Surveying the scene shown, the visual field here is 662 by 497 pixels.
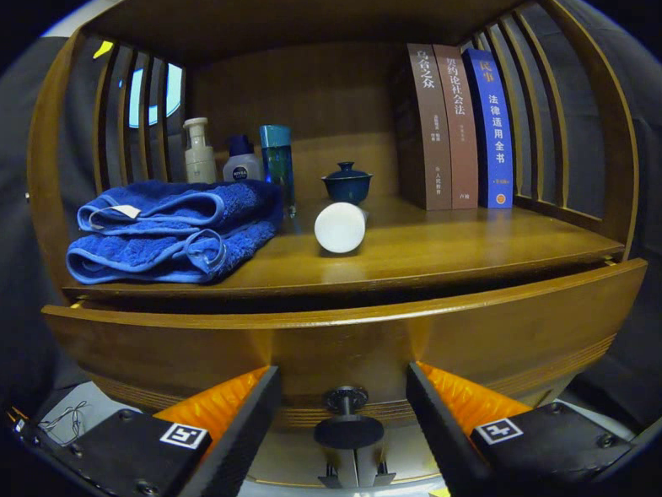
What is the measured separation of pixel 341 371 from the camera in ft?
0.43

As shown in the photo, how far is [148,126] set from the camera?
12.02 inches

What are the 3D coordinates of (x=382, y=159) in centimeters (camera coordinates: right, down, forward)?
(9.0, -18.3, 46.3)

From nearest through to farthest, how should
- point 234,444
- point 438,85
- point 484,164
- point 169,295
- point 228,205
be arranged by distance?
point 234,444
point 169,295
point 228,205
point 438,85
point 484,164

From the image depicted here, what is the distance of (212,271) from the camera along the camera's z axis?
0.16 meters

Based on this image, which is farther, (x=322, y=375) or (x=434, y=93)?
(x=434, y=93)

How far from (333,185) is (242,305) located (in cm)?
25.5

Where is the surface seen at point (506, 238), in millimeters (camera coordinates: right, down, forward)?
(148, -11, 200)

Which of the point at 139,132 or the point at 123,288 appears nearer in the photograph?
the point at 123,288

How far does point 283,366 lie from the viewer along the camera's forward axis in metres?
0.13

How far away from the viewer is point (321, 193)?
490mm

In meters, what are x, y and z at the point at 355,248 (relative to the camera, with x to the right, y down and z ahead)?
(0.019, 0.000, 0.211)

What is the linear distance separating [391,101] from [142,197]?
41.9 cm

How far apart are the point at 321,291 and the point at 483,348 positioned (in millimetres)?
101

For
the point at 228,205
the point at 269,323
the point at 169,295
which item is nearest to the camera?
the point at 269,323

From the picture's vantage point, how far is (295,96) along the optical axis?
423 mm

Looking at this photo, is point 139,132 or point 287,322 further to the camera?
point 139,132

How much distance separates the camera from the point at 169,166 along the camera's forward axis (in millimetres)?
376

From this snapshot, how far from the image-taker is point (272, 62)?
394 millimetres

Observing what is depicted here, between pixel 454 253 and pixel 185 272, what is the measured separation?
0.19 metres

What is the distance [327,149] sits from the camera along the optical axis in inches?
18.12

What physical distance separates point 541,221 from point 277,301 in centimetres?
28.9

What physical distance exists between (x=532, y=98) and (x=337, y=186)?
309mm
